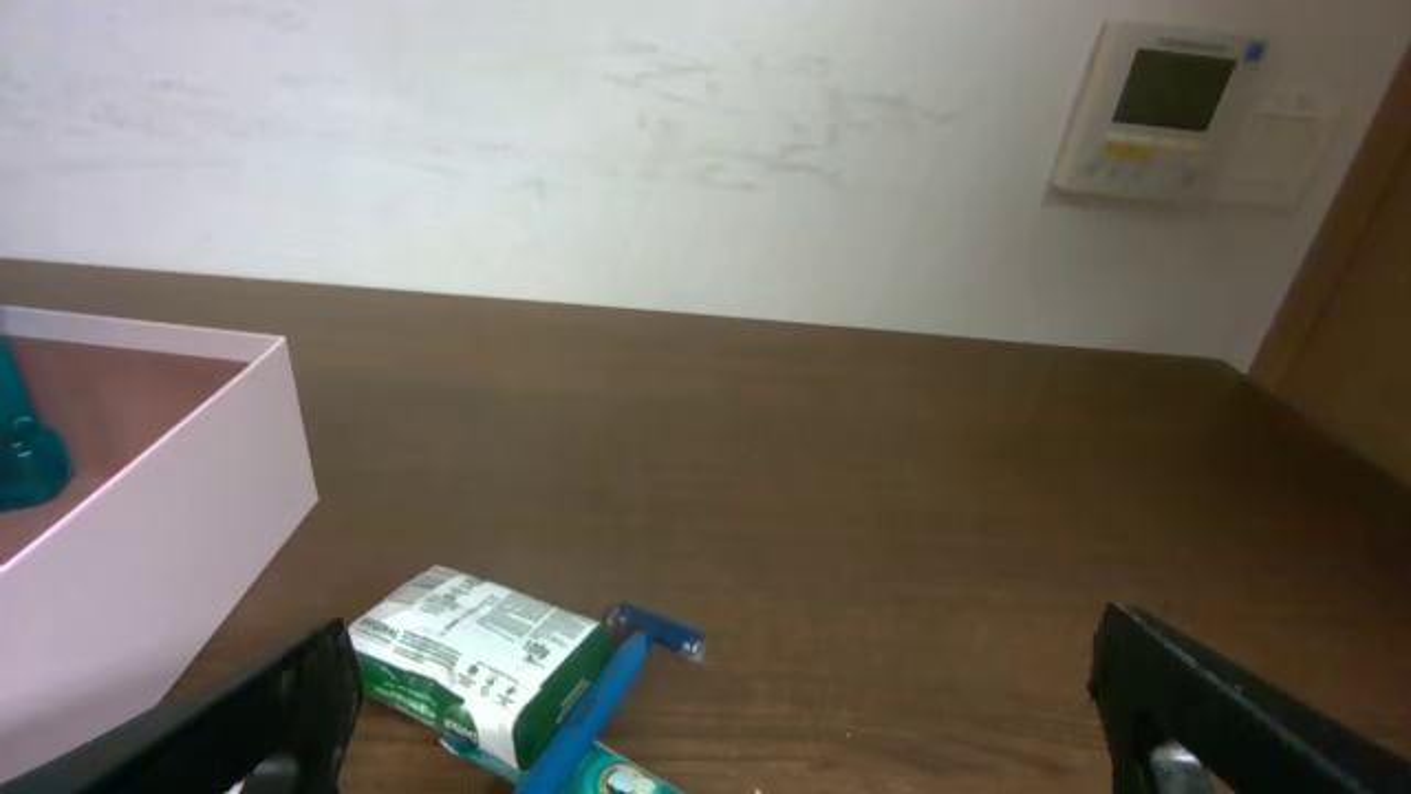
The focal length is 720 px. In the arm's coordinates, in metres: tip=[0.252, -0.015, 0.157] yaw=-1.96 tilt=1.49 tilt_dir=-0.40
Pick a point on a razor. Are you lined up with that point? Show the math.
Razor: pixel (625, 664)
Going straight down, the gripper lands: below the image
Error right in the image ≈ -0.013 m
Error up in the image ≈ 0.119 m
Image right, in the arm's axes = (cos(yaw), sin(yaw)) = (cos(-1.96), sin(-1.96)) = (-0.379, -0.925)
Image up, in the arm's axes = (-sin(yaw), cos(yaw)) = (0.925, -0.379)
Move = error right × image right + error up × image up = -0.013 × (-0.379, -0.925) + 0.119 × (0.925, -0.379) = (0.115, -0.033) m
New position = tip + move = (0.252, -0.015) + (0.115, -0.033) = (0.367, -0.048) m
Distance to move = √(0.115² + (-0.033)²) = 0.120 m
Lined up (within 0.02 m)? 0.120 ≥ 0.02, so no
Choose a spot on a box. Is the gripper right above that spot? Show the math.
Box: pixel (472, 660)
Going straight down, the gripper lands: below the image
Error right in the image ≈ -0.066 m
Error up in the image ≈ 0.105 m
Image right, in the arm's axes = (cos(yaw), sin(yaw)) = (cos(-1.96), sin(-1.96)) = (-0.379, -0.925)
Image up, in the arm's axes = (-sin(yaw), cos(yaw)) = (0.925, -0.379)
Move = error right × image right + error up × image up = -0.066 × (-0.379, -0.925) + 0.105 × (0.925, -0.379) = (0.122, 0.021) m
New position = tip + move = (0.252, -0.015) + (0.122, 0.021) = (0.374, 0.006) m
Distance to move = √(0.122² + 0.021²) = 0.124 m
Lined up (within 0.02 m)? 0.124 ≥ 0.02, so no
